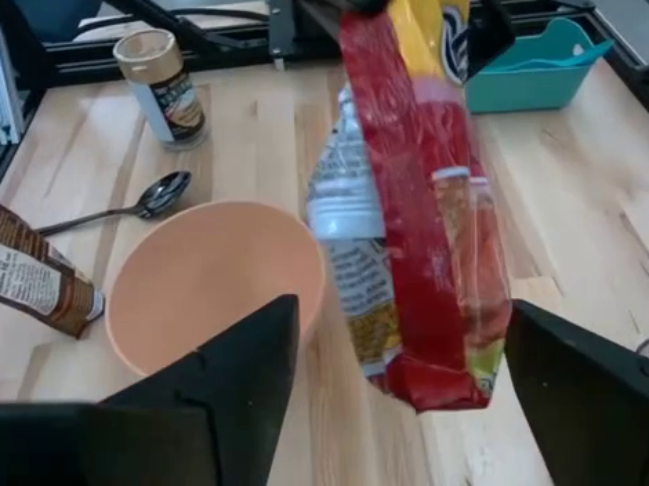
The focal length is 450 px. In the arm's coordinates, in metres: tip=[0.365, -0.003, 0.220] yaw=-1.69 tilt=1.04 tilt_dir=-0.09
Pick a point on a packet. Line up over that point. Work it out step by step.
Packet: pixel (417, 225)
Spot straight below the gripper: (403, 315)
Offset right in the picture: about 0.002 m
Offset up in the picture: about 0.003 m
Picture right, in the arm's axes = (cos(yaw), sin(yaw)) = (cos(-1.69), sin(-1.69)) = (-0.119, -0.993)
Picture up, in the arm's axes = (-sin(yaw), cos(yaw)) = (0.993, -0.119)
Move = offset right * picture right + offset up * picture up = 0.002 * (-0.119, -0.993) + 0.003 * (0.993, -0.119) = (0.003, -0.002) m
Target = tip + move = (0.365, -0.003) + (0.003, -0.002) = (0.368, -0.005) m
Distance to move = sqrt(0.003^2 + (-0.002)^2) = 0.004 m
Lined up to begin with (within 0.02 m)? 0.004 < 0.02, so yes
